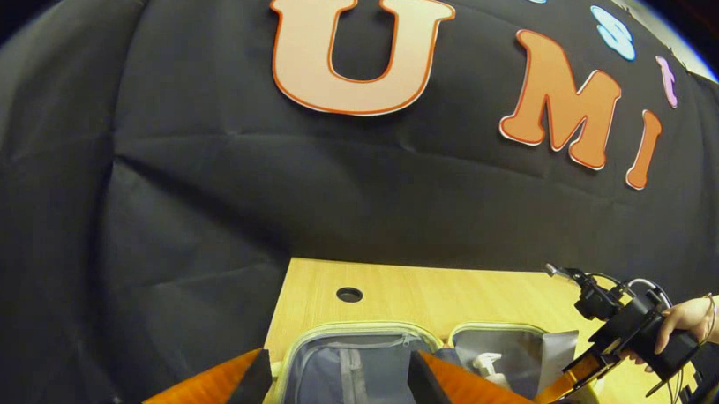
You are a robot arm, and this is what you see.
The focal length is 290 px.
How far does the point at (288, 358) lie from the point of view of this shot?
about 0.319m
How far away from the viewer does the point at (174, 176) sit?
about 0.512m
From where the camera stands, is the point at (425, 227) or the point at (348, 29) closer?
the point at (348, 29)
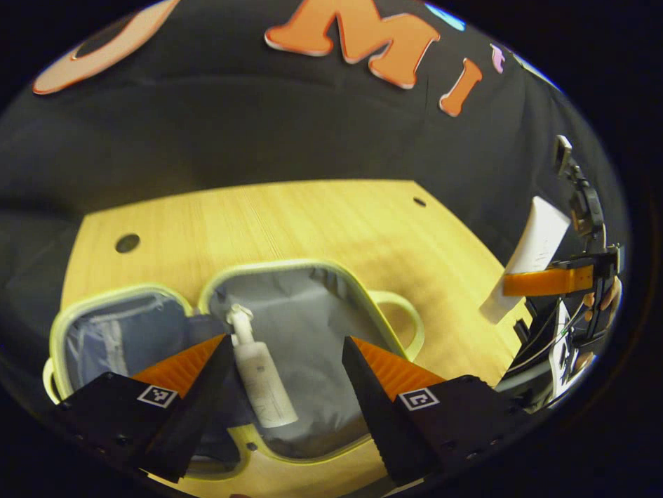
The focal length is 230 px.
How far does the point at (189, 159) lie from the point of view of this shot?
about 0.345m
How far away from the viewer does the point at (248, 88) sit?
about 0.280m
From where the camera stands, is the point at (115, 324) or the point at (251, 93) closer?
the point at (115, 324)
